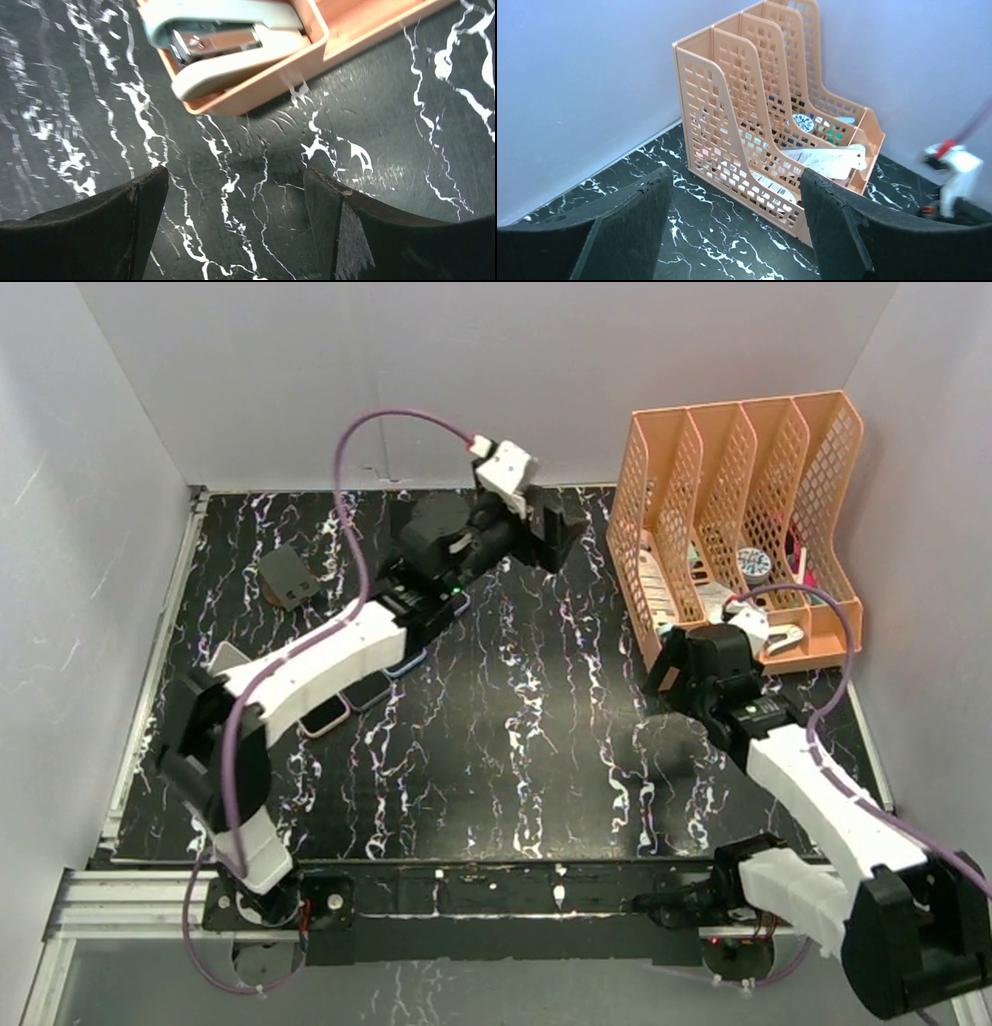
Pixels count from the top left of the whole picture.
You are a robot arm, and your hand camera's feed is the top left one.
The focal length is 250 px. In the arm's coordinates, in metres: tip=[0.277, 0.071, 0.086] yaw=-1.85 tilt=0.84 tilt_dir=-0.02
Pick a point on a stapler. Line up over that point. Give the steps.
Stapler: pixel (222, 44)
Where the gripper would land: (262, 156)
Offset right in the picture: about -0.004 m
Offset up in the picture: about 0.072 m
Picture right, in the arm's axes = (cos(yaw), sin(yaw)) = (cos(-1.85), sin(-1.85)) = (-0.276, -0.961)
Picture up, in the arm's axes = (-sin(yaw), cos(yaw)) = (0.961, -0.276)
Move = offset right * picture right + offset up * picture up = -0.004 * (-0.276, -0.961) + 0.072 * (0.961, -0.276) = (0.070, -0.016) m
Goal = tip + move = (0.277, 0.071) + (0.070, -0.016) = (0.347, 0.055) m
Length of the move = sqrt(0.070^2 + (-0.016)^2) = 0.072 m
Lined up to begin with (within 0.02 m)? 0.072 >= 0.02, so no
